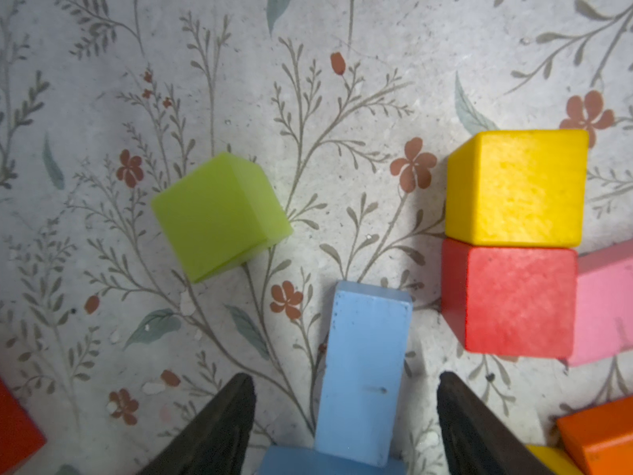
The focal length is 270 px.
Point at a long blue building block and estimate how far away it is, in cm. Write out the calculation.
Location: (365, 371)
Opposite edges: (325, 368), (401, 380)
Size in pixels = sqrt((401 - 325)^2 + (380 - 368)^2) = 77 px
True size ≈ 2.9 cm
Distance from the camera = focal length * true size / size in pixels = 270 * 2.9 / 77 = 10.2 cm
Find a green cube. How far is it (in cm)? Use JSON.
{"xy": [220, 214], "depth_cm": 8.6}
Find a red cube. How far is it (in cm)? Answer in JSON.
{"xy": [513, 295], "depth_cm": 8.1}
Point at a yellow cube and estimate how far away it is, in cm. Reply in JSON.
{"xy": [517, 189], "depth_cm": 7.8}
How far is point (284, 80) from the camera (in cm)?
10.5
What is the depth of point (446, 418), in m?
0.09
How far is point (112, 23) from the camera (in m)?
0.11
